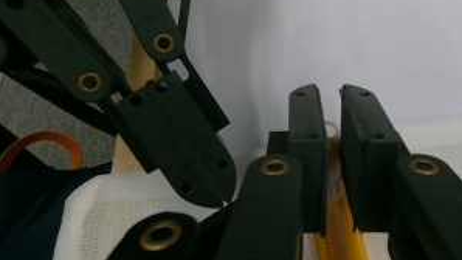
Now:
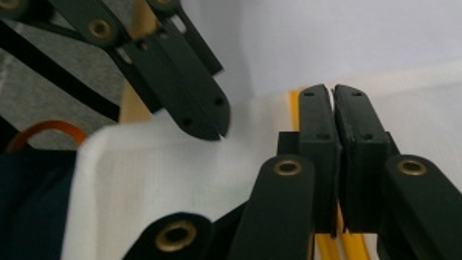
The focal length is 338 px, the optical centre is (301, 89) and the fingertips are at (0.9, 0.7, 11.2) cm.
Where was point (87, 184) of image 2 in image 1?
[72, 243]
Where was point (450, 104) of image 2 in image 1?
out of view
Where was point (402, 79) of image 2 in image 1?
[425, 135]
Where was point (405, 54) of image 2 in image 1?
[428, 102]
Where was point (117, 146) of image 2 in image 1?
[107, 198]
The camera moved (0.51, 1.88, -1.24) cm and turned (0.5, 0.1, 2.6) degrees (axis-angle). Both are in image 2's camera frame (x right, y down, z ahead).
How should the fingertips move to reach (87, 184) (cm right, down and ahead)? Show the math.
Match in image 1: (72, 243)
Lens distortion: small
With the camera's turn undone = (72, 243) rotated by (-0.5, -0.1, -2.6) degrees = (78, 257)
Shift in y = 257 - 184 = 73 px
Pixels from centre = 257 - 89 = 168 px
Depth = (focal length · move down - pixels from centre · move ahead) / shift = (338 · 1.88 - 168 · (-1.24)) / 73 = (635.44 - (-208.32)) / 73 = 843.76 / 73 = 11.6 cm
Right of the camera = (x - centre x) · depth / focal length = (87 - 301) · 11.6 / 338 = -7.3 cm
Down from the camera = (y - centre y) · depth / focal length = (184 - 89) · 11.6 / 338 = 3.3 cm
From the fingertips = (right, down, depth) - fingertips = (-7.3, 3.3, 11.6) - (0.9, 0.7, 11.2) = (-8.2, 2.6, 0.4) cm
If I closed now, would that point be between the fingertips? no
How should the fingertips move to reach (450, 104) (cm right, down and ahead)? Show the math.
Match in image 1: out of view, so can't triangulate
Estimated depth ≈ 12.5 cm
Right of the camera = (x - centre x) · depth / focal length = (450 - 301) · 12.5 / 338 = 5.5 cm
Down from the camera = (y - centre y) · depth / focal length = (104 - 89) · 12.5 / 338 = 0.6 cm
From the fingertips = (right, down, depth) - fingertips = (5.5, 0.6, 12.5) - (0.9, 0.7, 11.2) = (4.6, -0.1, 1.3) cm
If I closed now, would that point be between the fingertips? maybe
